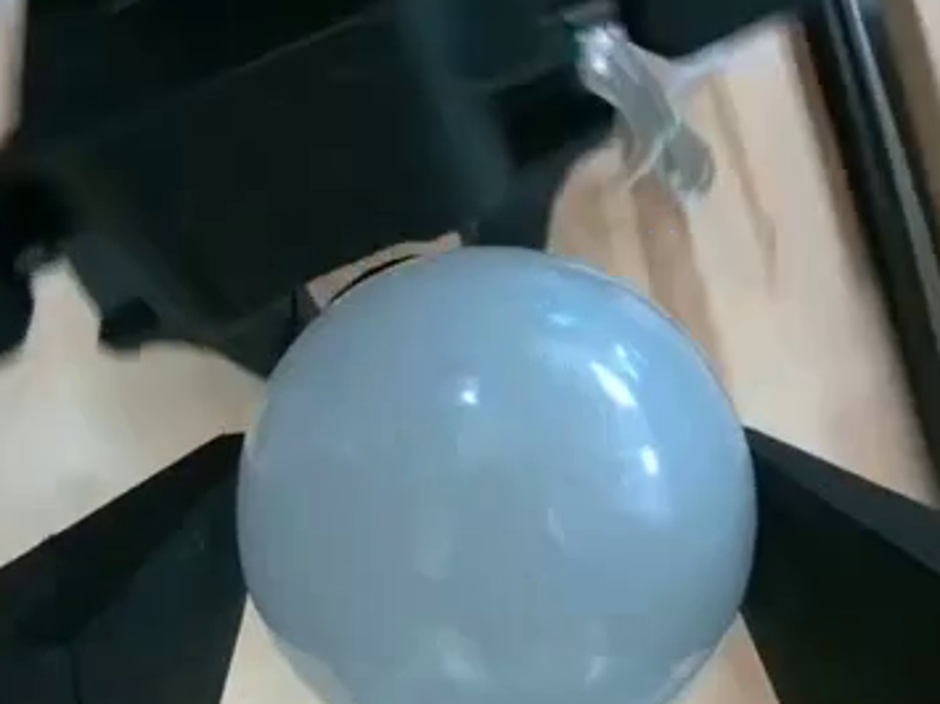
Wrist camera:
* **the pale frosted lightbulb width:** 5.6 cm
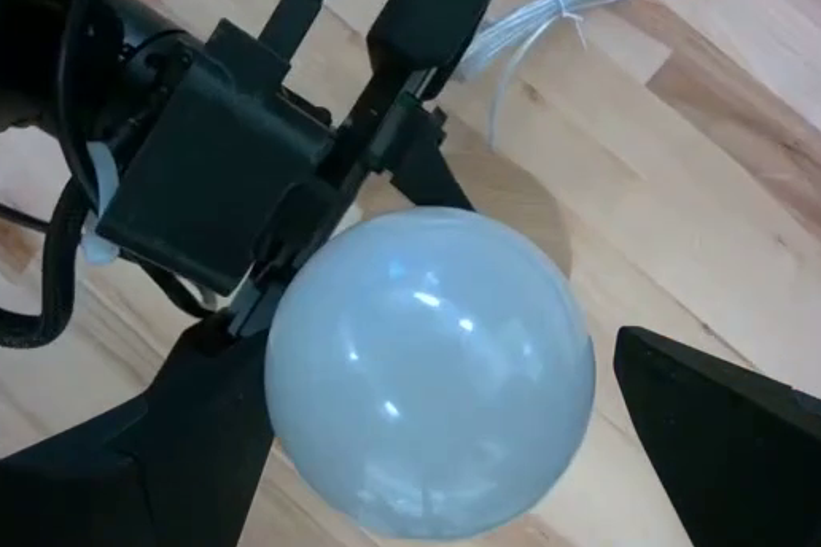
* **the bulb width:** 5.9 cm
